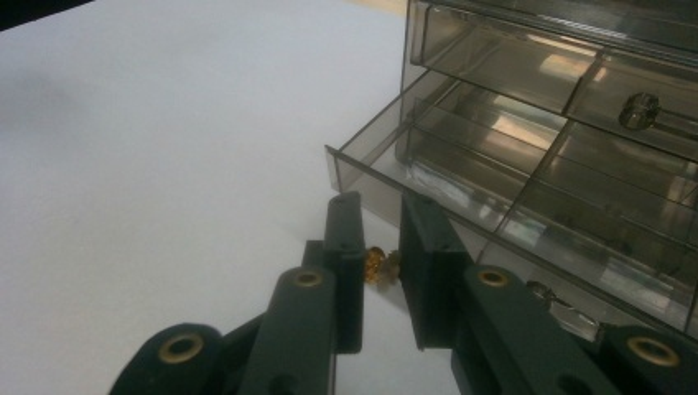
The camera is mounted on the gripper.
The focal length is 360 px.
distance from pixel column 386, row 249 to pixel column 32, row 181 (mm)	243
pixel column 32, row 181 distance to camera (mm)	241
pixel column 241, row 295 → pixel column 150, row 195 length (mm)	101
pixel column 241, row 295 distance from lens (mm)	182
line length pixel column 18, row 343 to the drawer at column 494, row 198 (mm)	252
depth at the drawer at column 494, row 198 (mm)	202
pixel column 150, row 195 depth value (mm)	229
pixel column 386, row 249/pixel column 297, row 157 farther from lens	pixel column 297, row 157
